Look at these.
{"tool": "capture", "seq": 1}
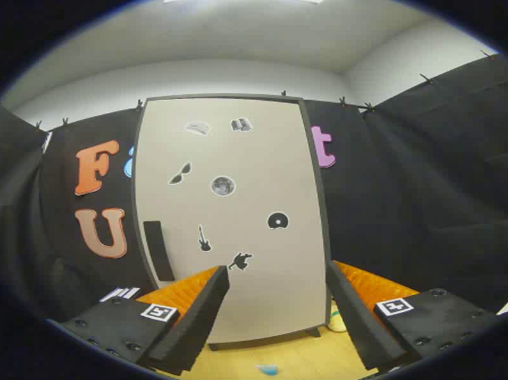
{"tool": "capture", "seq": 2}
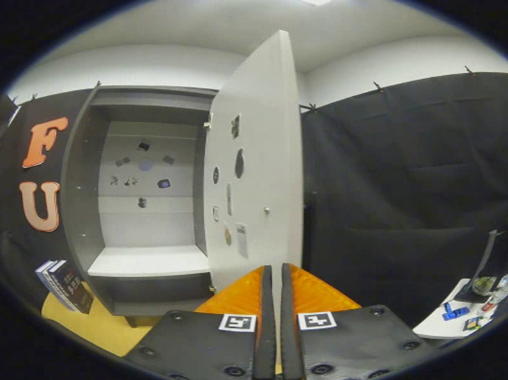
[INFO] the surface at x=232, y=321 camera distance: 0.07 meters
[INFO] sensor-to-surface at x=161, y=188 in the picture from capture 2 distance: 0.74 meters
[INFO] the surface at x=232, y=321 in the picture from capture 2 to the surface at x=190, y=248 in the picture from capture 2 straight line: 0.75 meters
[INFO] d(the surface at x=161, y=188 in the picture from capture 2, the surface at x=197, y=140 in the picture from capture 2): 0.26 meters
